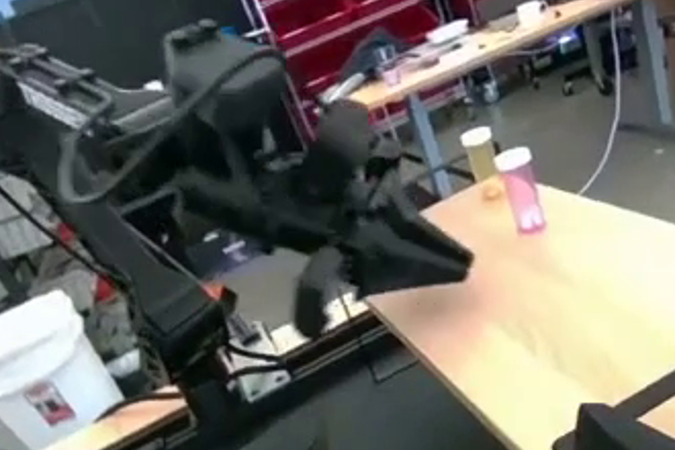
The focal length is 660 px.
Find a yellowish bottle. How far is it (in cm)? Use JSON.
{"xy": [477, 156], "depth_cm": 60.1}
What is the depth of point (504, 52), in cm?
257.3
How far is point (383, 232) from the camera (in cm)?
44.3
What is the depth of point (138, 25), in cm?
394.1
